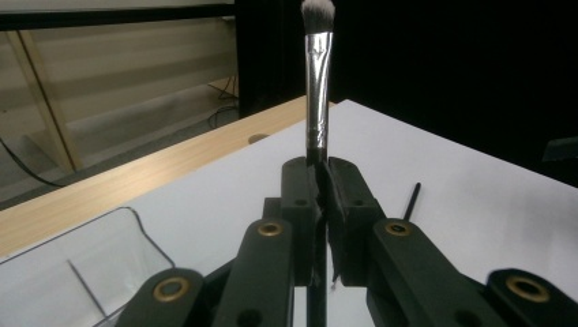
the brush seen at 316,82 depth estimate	3.5 inches.
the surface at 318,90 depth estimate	3.5 inches.
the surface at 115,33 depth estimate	50.4 inches.
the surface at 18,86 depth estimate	42.6 inches.
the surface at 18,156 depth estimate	54.5 inches.
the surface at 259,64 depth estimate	57.6 inches.
